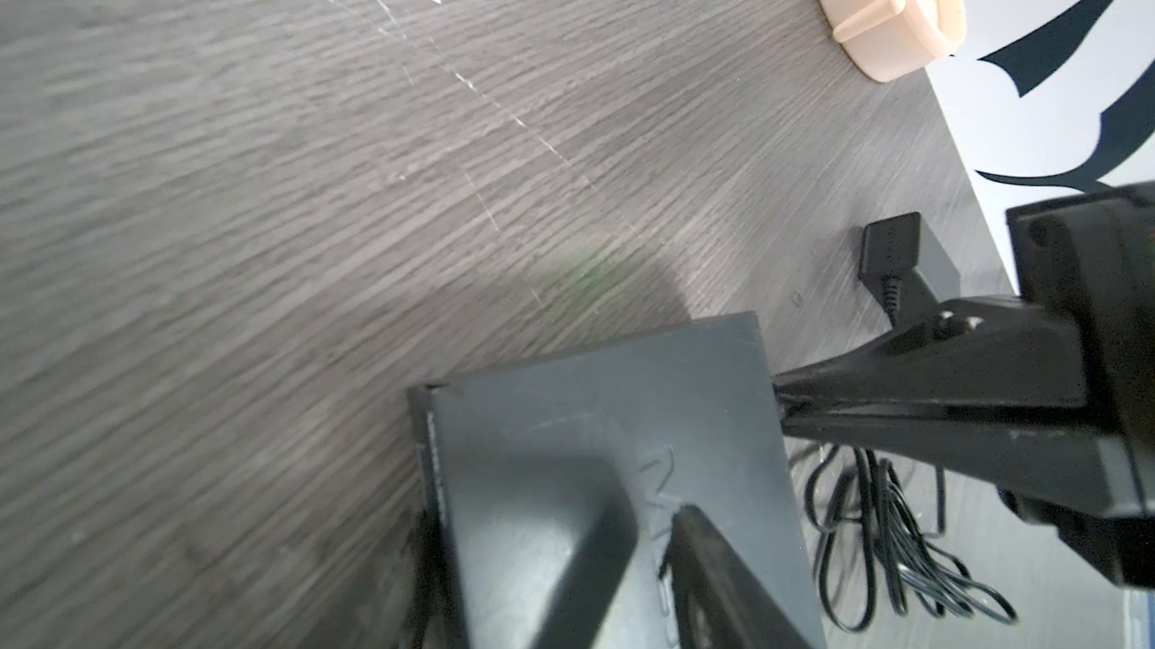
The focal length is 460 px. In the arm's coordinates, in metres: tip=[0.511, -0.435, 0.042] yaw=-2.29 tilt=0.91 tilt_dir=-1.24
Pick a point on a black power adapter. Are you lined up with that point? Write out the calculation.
Black power adapter: at (907, 268)
Where the gripper would land if lowered straight down: (544, 539)
Offset right in the image ≈ 0.206 m
Offset up in the image ≈ 0.085 m
Image right, in the arm's axes = (cos(yaw), sin(yaw)) = (cos(-2.29), sin(-2.29)) = (-0.659, -0.752)
Image up, in the arm's axes = (-sin(yaw), cos(yaw)) = (0.752, -0.659)
Move = offset right * image right + offset up * image up = 0.206 * (-0.659, -0.752) + 0.085 * (0.752, -0.659) = (-0.072, -0.211) m
Goal = tip + move = (0.511, -0.435) + (-0.072, -0.211) = (0.439, -0.646) m
Distance to move = sqrt((-0.072)^2 + (-0.211)^2) = 0.223 m
Lined up (within 0.02 m)? 0.223 >= 0.02, so no
